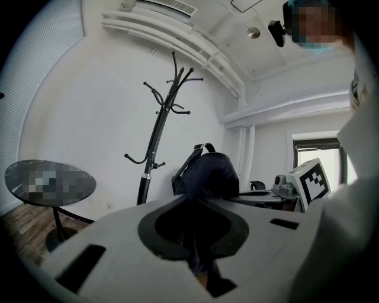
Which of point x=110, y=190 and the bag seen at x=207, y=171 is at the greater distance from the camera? Point x=110, y=190
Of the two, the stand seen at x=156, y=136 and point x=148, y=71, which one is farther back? Point x=148, y=71
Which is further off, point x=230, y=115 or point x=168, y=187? Point x=230, y=115
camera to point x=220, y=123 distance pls Approximately 1612 mm
